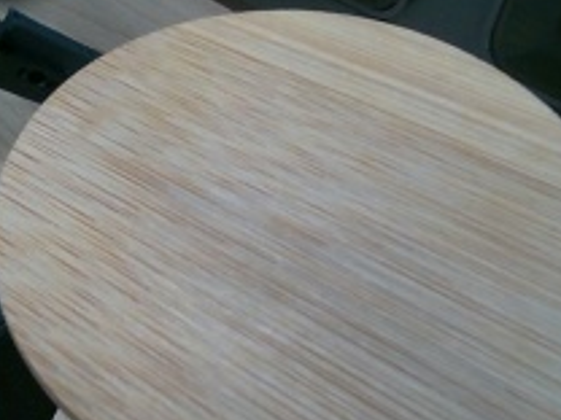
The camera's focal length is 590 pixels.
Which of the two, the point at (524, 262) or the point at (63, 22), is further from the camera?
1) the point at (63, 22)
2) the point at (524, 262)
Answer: 1
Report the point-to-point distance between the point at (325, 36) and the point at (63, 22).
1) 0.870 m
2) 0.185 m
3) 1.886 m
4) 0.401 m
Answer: 2
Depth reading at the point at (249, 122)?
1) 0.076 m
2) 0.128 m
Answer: 1
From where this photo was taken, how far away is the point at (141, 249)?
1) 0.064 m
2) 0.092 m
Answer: 1
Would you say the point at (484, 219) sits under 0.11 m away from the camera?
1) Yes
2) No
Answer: 1
